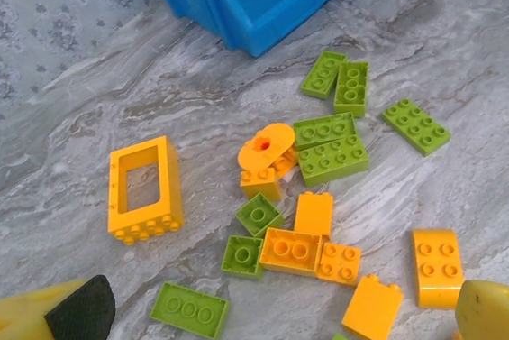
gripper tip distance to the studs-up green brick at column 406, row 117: 30.1 centimetres
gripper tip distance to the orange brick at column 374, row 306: 18.4 centimetres
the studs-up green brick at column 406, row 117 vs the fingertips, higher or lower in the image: higher
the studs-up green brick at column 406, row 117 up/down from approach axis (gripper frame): 3.5 centimetres down
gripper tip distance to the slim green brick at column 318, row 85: 34.3 centimetres
